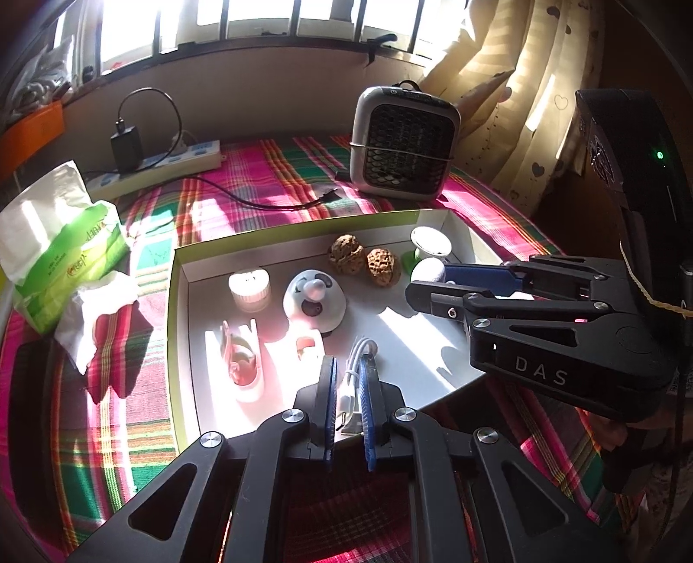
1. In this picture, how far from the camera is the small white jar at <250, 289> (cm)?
16.2cm
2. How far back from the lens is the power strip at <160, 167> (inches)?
11.1in
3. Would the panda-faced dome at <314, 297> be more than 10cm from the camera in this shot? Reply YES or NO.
YES
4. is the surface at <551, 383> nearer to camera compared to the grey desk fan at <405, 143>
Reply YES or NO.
YES
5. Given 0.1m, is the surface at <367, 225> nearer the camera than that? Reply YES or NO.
NO
